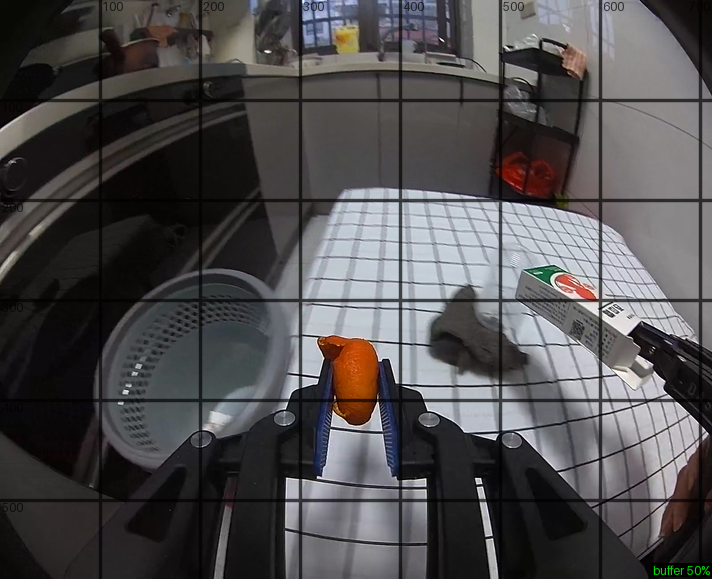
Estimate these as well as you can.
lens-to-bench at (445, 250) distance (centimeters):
38.6
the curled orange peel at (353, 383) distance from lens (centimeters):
10.4
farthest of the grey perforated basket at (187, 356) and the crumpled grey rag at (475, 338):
grey perforated basket
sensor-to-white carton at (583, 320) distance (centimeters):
12.6
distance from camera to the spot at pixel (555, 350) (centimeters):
24.3
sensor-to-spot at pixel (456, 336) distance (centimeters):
22.8
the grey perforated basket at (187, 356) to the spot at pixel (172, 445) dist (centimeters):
15.2
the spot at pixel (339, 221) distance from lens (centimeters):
46.1
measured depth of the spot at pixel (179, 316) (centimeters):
35.1
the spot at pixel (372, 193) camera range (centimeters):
53.2
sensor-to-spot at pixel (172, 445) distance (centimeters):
28.9
